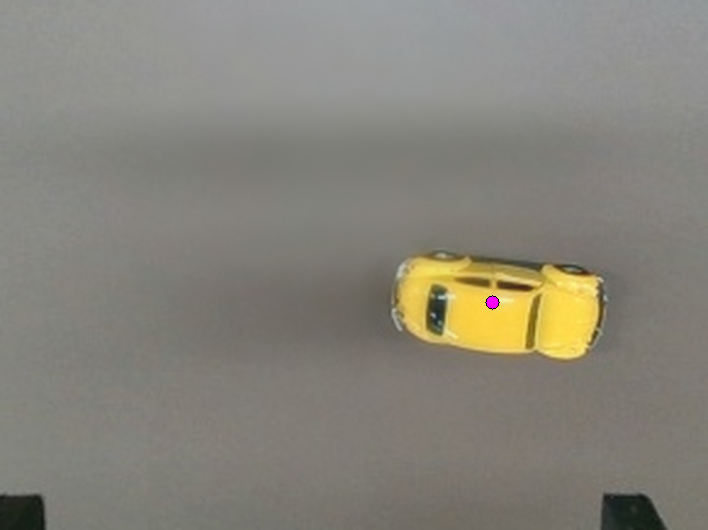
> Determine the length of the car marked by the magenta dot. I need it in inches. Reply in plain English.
Lengthwise, the car marked by the magenta dot comes in at around 4.3 inches.
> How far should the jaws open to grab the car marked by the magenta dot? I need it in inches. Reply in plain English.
Side to side, the width of the car marked by the magenta dot is about 1.9 inches.
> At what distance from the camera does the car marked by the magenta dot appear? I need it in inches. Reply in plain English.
Looking through the camera, the car marked by the magenta dot is about 18.6 inches away.
